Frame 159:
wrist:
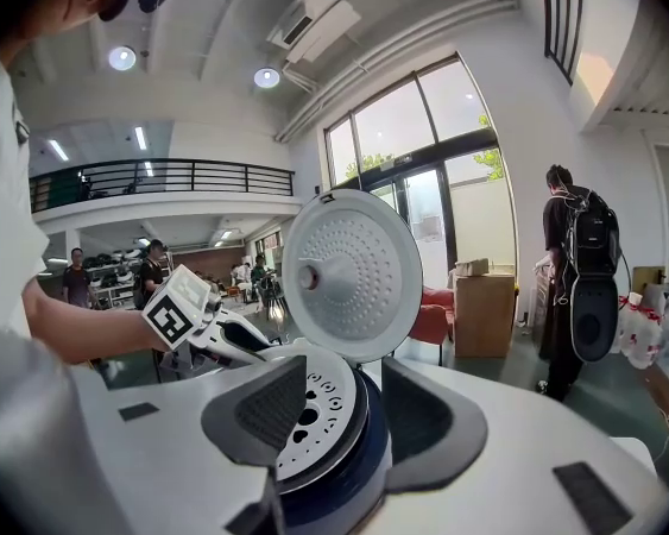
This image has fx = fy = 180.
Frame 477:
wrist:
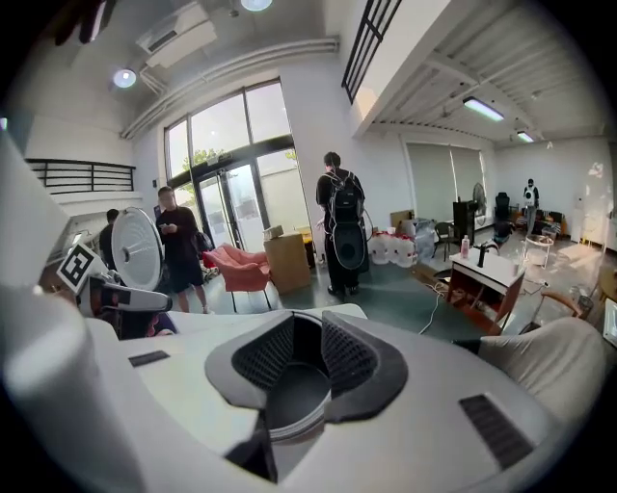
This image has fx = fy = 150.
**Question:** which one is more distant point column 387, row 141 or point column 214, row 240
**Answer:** point column 214, row 240

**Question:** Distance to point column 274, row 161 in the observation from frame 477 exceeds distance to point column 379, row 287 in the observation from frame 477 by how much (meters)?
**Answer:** 1.16m

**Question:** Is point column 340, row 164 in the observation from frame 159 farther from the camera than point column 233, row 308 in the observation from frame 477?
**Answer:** yes

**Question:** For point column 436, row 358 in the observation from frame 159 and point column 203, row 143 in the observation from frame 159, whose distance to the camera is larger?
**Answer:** point column 203, row 143 in the observation from frame 159

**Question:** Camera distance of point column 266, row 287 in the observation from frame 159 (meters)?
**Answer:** 3.44m

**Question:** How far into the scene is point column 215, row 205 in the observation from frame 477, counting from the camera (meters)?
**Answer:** 3.04m

